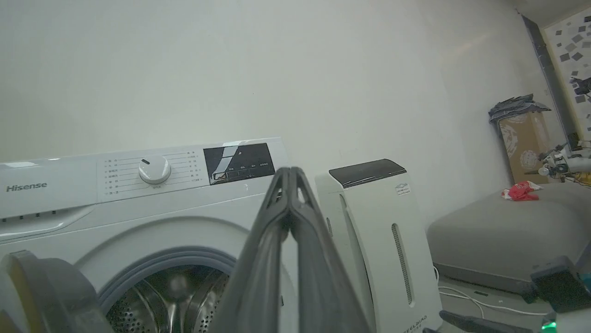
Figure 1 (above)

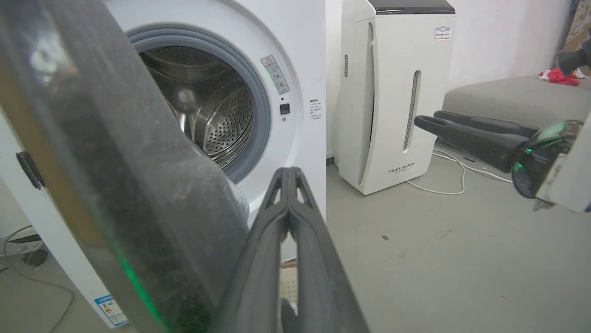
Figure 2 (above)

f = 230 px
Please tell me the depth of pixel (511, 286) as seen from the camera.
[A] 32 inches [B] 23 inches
B
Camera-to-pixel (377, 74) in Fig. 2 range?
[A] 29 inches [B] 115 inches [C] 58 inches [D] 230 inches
A
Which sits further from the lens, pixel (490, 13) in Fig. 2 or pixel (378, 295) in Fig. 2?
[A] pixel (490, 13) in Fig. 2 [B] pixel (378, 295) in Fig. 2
A
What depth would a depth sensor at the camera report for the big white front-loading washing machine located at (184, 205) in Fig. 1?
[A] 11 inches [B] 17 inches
B
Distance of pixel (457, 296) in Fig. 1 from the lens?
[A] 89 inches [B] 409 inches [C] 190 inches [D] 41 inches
D
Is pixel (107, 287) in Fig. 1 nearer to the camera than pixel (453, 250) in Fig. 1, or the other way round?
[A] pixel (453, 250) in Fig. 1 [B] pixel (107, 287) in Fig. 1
B
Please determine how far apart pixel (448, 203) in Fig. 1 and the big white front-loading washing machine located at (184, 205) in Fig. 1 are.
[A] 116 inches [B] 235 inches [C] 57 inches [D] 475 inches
C
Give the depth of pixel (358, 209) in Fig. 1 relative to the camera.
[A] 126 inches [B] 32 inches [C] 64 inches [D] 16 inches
B
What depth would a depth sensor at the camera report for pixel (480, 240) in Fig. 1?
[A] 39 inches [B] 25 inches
A
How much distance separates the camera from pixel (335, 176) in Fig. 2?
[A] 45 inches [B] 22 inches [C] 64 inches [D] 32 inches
A
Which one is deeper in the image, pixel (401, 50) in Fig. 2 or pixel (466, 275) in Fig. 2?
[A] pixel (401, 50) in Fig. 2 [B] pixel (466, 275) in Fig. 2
A
